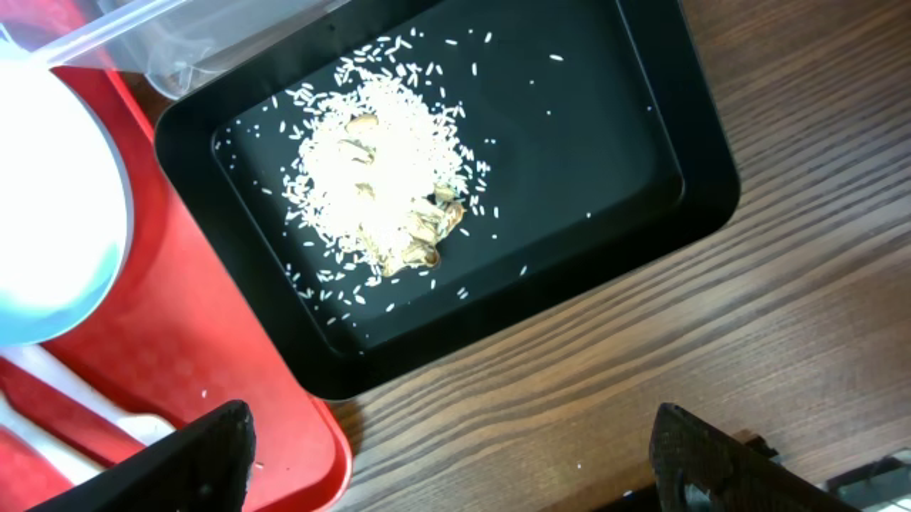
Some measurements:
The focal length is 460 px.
- How far ahead, along the approach direction, is the black tray at (612,178) from the gripper fingers?
- about 20 centimetres
- How far should the hand move laterally to line up with the black tray at (612,178)?
- 10 centimetres to the right
- what depth is the red tray at (172,350) at
- about 31 centimetres
- Determine the left-right offset of the red tray at (172,350) from the fingertips.
- 19 centimetres to the left
